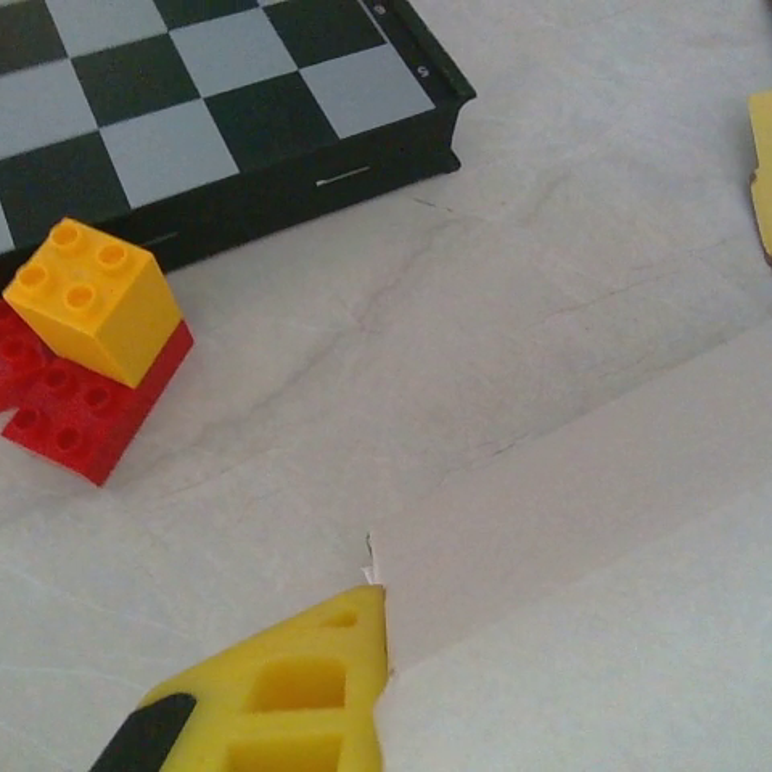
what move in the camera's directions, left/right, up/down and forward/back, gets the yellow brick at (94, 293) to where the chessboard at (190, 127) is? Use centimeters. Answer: 1.0 centimetres right, 6.9 centimetres up, 5.4 centimetres forward
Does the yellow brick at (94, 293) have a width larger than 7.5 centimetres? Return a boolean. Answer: false
